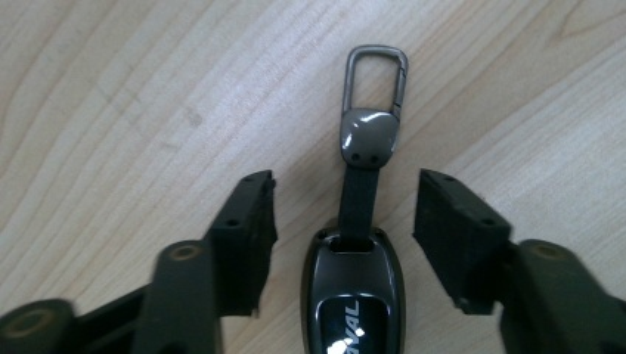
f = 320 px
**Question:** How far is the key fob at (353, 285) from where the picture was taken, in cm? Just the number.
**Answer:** 12.0

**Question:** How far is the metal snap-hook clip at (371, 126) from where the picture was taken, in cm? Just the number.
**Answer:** 11.1

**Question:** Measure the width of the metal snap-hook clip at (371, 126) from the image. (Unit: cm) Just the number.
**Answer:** 2.1

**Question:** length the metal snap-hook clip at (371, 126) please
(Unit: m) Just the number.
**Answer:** 0.042

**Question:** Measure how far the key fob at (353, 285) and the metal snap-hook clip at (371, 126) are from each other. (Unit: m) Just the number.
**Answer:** 0.059

